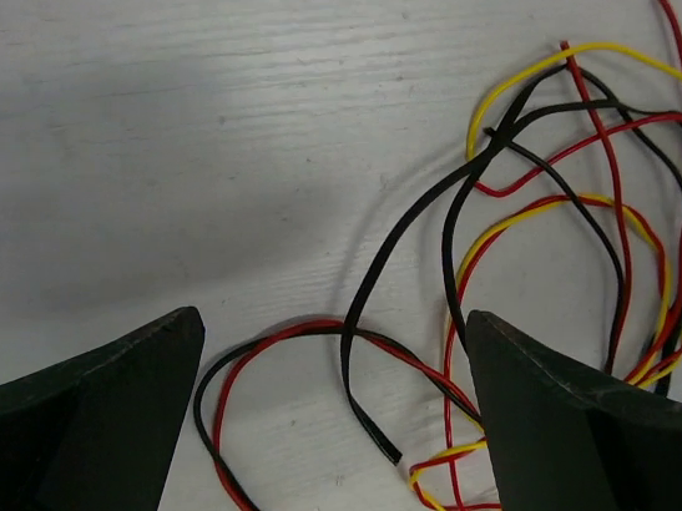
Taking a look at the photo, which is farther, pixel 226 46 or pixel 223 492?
pixel 223 492

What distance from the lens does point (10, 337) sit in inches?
7.23

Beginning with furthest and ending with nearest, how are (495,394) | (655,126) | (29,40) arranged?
(655,126), (29,40), (495,394)

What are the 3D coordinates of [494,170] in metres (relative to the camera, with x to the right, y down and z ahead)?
(0.069, -0.038, 0.220)

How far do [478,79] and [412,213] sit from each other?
0.206 feet

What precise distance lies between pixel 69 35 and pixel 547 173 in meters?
0.197

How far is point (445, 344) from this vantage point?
23.7 centimetres

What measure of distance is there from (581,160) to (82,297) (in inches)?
8.92

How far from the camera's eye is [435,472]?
0.262 m

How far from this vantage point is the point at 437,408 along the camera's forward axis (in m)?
0.250

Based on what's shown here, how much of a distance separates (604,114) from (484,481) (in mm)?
206

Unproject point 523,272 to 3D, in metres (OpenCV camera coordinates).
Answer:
(0.090, 0.008, 0.240)

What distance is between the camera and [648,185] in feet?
0.810

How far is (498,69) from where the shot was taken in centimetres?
20.7

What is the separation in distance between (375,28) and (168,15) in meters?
0.075

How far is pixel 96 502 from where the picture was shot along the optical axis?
9.2cm

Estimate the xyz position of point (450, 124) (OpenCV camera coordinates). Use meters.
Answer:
(0.047, -0.056, 0.208)

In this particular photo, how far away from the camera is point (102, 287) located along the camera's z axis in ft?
0.616

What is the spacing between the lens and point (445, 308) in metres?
0.234

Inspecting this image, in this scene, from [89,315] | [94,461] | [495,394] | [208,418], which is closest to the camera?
[94,461]

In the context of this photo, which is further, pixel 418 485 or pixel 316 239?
pixel 418 485

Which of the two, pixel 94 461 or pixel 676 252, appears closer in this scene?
pixel 94 461

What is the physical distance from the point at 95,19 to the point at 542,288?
22.3 centimetres
